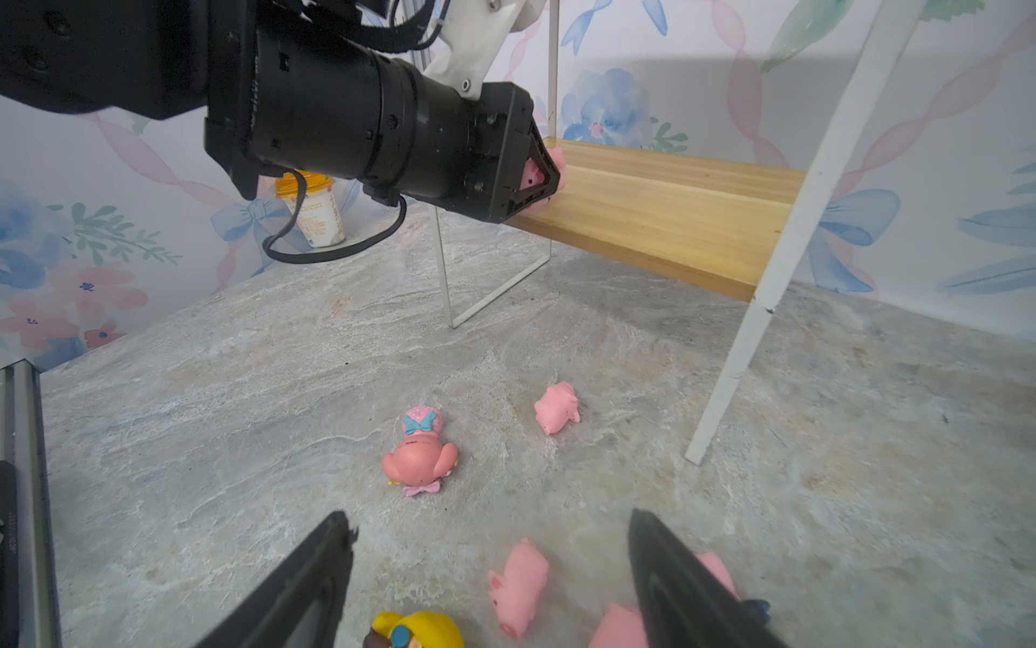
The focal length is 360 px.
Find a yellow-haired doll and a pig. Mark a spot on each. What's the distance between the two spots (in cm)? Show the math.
Yellow-haired doll: pixel (390, 624), depth: about 20.6 cm
Pig: pixel (516, 588), depth: about 21.6 cm
Gap in the image plane: about 7.3 cm
Depth gap = 21.6 - 20.6 = 1.0 cm
Total distance = sqrt(gap in the image plane^2 + depth gap^2) = sqrt(7.3^2 + 1.0^2) = 7.4 cm
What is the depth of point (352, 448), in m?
0.33
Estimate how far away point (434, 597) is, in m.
0.24
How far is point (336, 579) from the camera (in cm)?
8.5
